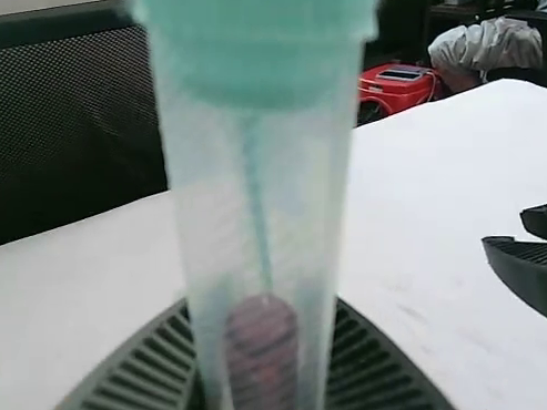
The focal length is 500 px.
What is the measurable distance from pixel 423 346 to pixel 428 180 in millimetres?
229

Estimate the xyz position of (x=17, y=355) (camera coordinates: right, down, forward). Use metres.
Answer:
(-0.170, 0.099, 0.340)

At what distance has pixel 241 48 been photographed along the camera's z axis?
100 millimetres

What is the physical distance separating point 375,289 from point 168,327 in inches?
9.02

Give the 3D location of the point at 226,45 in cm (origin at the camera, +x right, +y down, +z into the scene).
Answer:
(-0.9, -3.2, 10.0)

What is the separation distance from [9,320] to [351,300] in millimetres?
248

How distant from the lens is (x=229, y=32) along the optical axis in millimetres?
99

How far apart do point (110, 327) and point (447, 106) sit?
0.520m

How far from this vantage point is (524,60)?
1632 millimetres

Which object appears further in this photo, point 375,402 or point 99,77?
point 99,77

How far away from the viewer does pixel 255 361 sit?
13.4 centimetres

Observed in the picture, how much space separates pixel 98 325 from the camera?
0.356 metres

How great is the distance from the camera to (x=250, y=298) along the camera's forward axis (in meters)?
0.128

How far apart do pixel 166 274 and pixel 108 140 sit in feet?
0.940

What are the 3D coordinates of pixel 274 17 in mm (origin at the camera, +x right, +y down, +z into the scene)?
(0, -37, 97)

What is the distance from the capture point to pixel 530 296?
0.162 m

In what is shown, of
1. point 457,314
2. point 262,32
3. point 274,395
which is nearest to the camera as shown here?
point 262,32

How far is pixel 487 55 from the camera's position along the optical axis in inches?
66.18

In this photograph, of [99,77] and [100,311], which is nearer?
[100,311]

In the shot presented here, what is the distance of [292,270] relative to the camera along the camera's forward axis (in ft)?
0.412

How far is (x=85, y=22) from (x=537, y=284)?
53.1cm

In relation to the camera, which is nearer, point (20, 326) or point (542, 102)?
point (20, 326)

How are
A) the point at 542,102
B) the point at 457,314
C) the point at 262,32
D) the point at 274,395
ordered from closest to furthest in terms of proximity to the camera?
the point at 262,32, the point at 274,395, the point at 457,314, the point at 542,102
